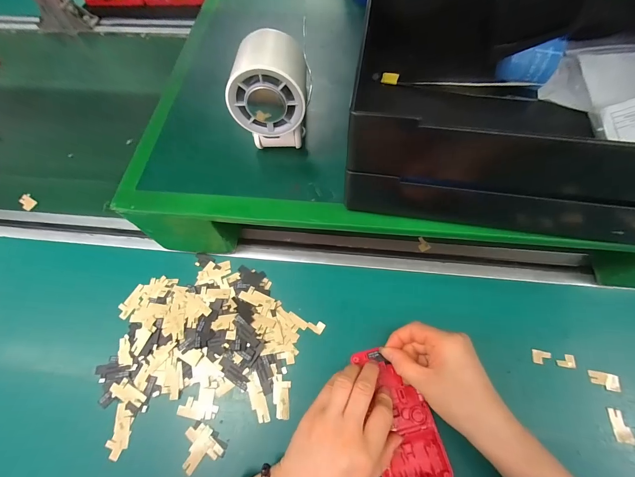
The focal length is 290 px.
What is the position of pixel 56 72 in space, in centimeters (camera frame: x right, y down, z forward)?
(-48.3, -30.7, 54.5)

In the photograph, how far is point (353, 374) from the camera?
0.905 feet

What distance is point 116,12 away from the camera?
1.911 feet

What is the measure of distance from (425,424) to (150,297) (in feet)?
1.082

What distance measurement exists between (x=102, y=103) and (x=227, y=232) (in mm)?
569

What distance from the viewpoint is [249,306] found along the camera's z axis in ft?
1.107

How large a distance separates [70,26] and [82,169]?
0.270 metres

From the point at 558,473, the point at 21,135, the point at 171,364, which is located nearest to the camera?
the point at 558,473

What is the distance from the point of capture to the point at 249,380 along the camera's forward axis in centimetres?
30.9

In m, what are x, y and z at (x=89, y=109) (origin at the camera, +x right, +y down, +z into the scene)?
(-0.484, -0.273, 0.625)

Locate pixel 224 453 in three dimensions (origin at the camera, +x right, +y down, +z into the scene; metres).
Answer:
(-0.091, 0.209, 0.286)

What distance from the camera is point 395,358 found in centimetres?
28.8

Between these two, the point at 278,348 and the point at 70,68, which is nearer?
the point at 278,348

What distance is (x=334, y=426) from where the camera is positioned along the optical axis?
24.0 centimetres

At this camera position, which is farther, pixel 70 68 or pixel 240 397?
pixel 70 68

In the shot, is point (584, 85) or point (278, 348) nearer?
point (584, 85)

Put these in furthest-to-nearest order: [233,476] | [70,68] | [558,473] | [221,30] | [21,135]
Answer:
[70,68], [21,135], [221,30], [233,476], [558,473]

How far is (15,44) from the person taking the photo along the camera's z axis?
19.59 inches

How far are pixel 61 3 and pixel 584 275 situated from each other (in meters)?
0.937

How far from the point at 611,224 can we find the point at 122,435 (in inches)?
23.94

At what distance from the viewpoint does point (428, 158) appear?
33.7cm

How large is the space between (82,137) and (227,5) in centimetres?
44.8

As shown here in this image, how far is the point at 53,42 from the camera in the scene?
0.532 m
